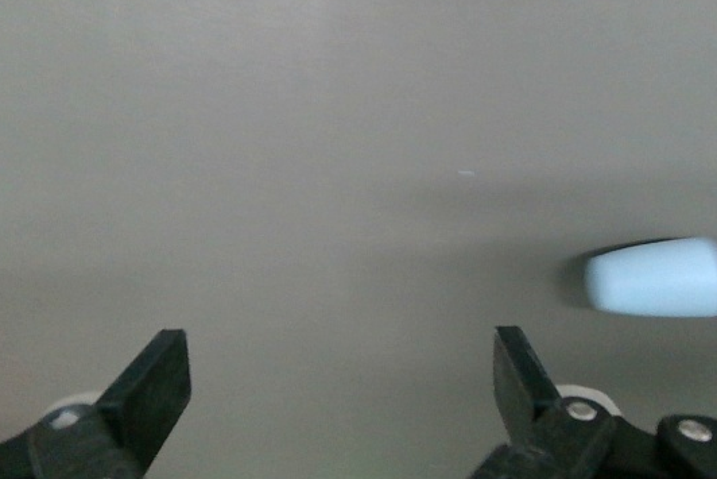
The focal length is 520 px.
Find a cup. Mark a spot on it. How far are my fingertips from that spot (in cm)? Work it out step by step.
Where the fingertips would meet: pixel (343, 361), depth ≈ 16.4 cm
Cup: pixel (658, 277), depth ≈ 50.7 cm
Ahead = object depth − fingertip depth = 50.7 − 16.4 = 34.3 cm
Right of the fingertips ≈ 28.6 cm
Down from the fingertips ≈ 4.9 cm
Distance = √(ahead² + right² + down²) = √(34.3² + 28.6² + 4.9²) = 44.9 cm
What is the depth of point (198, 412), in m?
0.599
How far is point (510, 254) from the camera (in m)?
0.560
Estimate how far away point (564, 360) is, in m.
0.583
